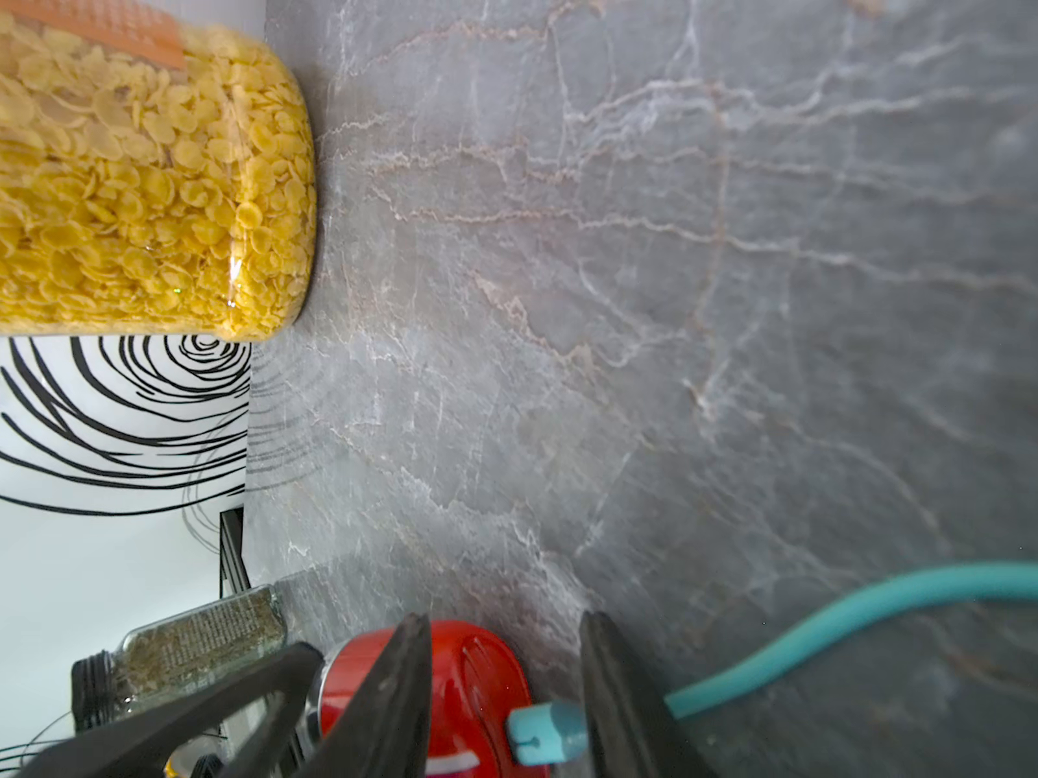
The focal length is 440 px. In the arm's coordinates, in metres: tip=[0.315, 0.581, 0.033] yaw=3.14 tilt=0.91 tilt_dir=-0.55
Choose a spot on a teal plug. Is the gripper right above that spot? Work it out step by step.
Teal plug: at (547, 730)
Where the gripper would land: (561, 606)
Gap right in the picture ≈ 0.003 m
Gap up in the picture ≈ -0.024 m
Picture right, in the arm's axes = (cos(yaw), sin(yaw)) = (cos(3.14), sin(3.14)) = (-1.000, 0.002)
Picture up, in the arm's axes = (-sin(yaw), cos(yaw)) = (-0.002, -1.000)
Move = gap right × picture right + gap up × picture up = 0.003 × (-1.000, 0.002) + (-0.024) × (-0.002, -1.000) = (-0.003, 0.024) m
New position = tip + move = (0.315, 0.581) + (-0.003, 0.024) = (0.312, 0.605) m
Distance to move = √((-0.003)² + 0.024²) = 0.024 m
Lined up (within 0.02 m)? 0.024 ≥ 0.02, so no
